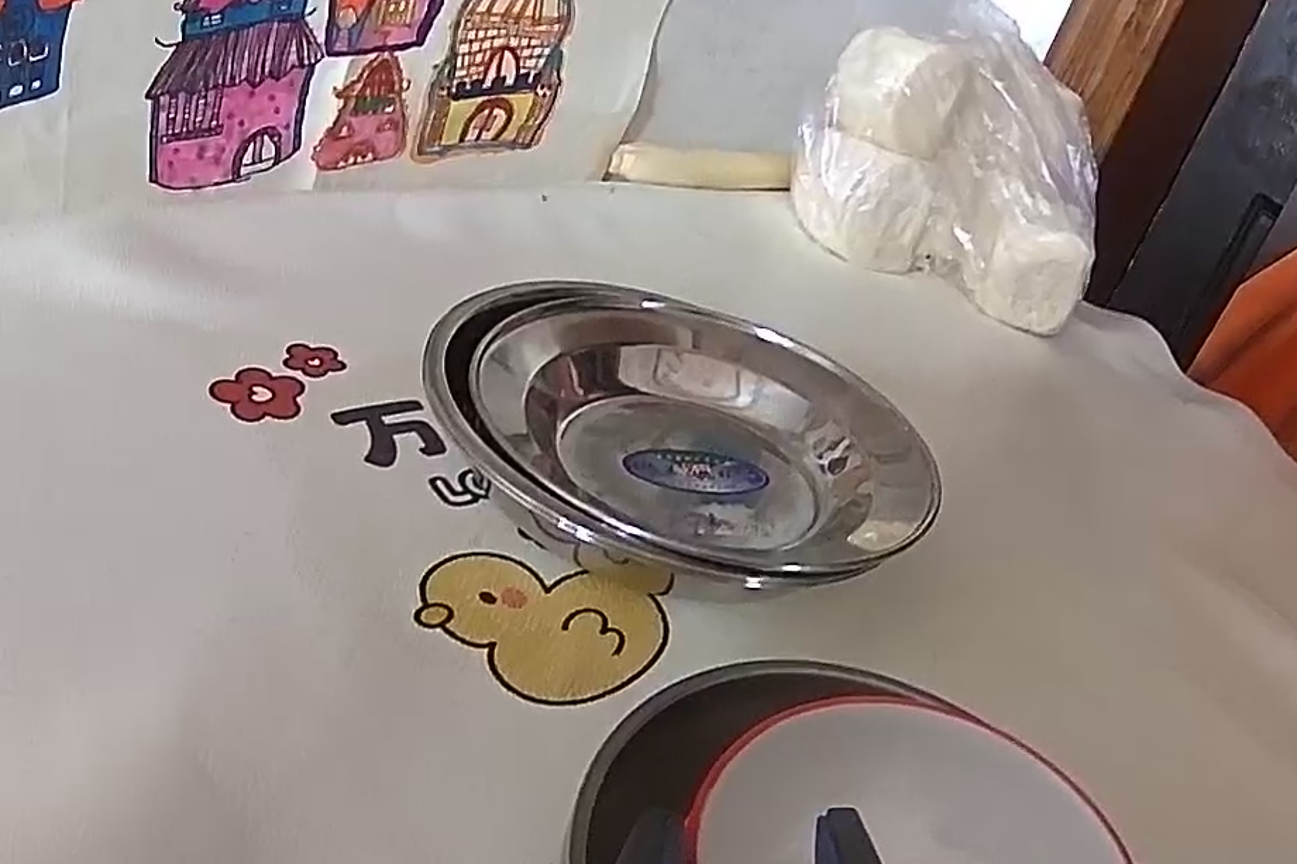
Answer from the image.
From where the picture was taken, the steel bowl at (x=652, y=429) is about thirty-six centimetres away.
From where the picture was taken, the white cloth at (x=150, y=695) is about twenty-one centimetres away.
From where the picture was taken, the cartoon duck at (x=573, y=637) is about twenty-nine centimetres away.
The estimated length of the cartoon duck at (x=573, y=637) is seven centimetres.
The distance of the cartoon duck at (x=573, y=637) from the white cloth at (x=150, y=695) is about twelve centimetres.
